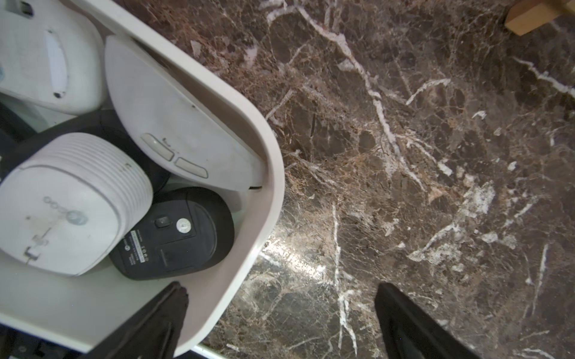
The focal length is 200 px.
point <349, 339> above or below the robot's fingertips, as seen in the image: below
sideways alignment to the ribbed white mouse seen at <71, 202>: left: 106 mm
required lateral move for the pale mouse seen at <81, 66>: left
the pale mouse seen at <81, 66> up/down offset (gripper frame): up: 90 mm
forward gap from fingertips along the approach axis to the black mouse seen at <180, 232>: 46 mm
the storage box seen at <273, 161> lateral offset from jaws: left: 4 mm
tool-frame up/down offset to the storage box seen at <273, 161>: up: 49 mm
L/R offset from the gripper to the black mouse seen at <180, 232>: left: 69 mm
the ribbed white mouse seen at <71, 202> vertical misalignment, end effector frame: up: 33 mm
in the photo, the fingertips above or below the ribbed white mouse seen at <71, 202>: below
